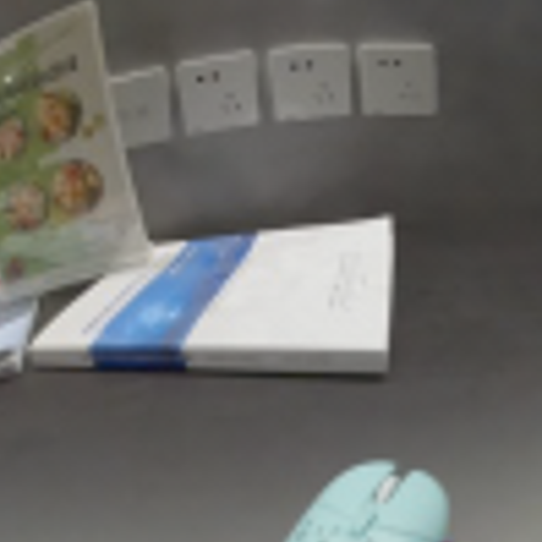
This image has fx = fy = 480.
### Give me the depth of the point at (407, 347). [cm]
33.1

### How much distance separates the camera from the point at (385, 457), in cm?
23.4

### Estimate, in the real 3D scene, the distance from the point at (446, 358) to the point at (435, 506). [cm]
16.9

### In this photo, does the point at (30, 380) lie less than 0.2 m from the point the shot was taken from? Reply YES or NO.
NO

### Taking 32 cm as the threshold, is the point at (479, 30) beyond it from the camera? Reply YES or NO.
YES

